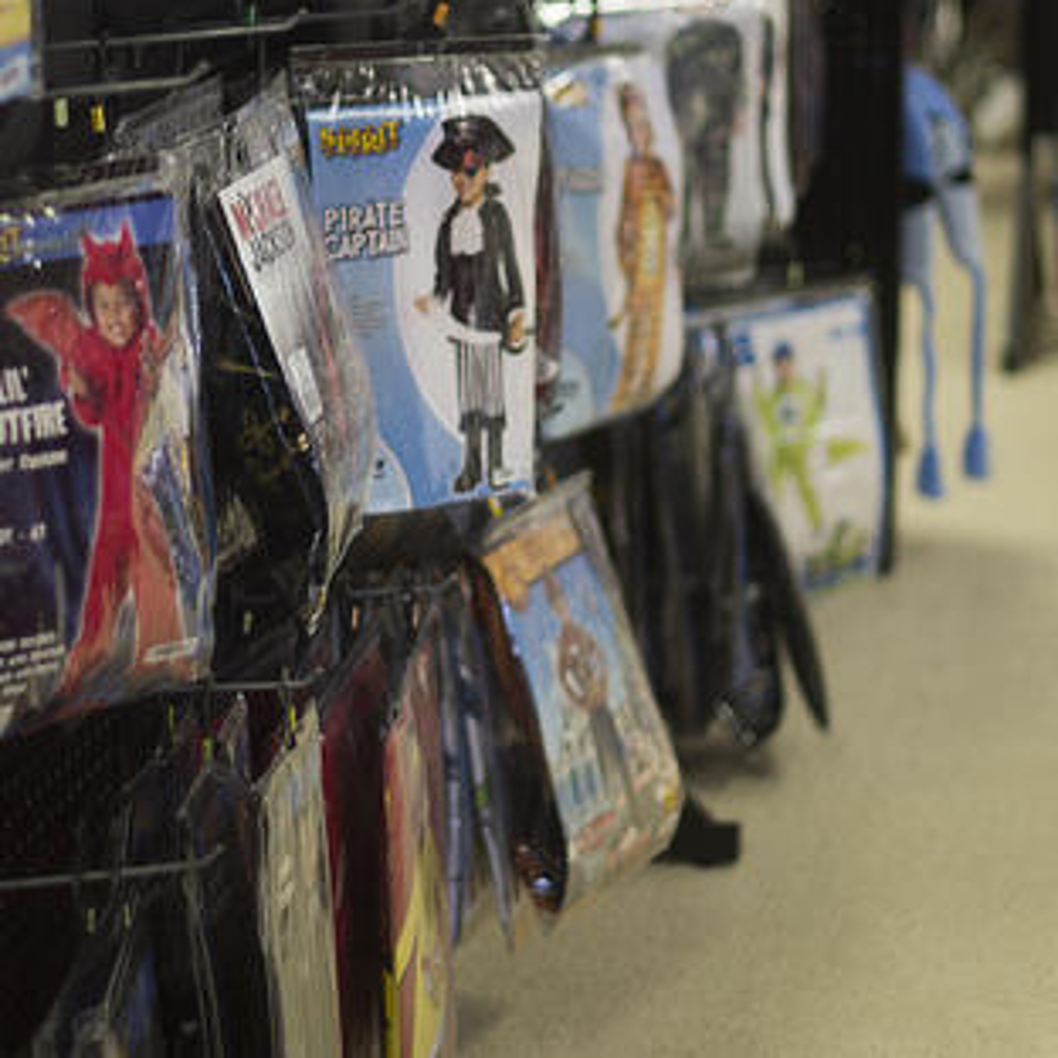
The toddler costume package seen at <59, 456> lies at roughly 2.5 m from the camera.
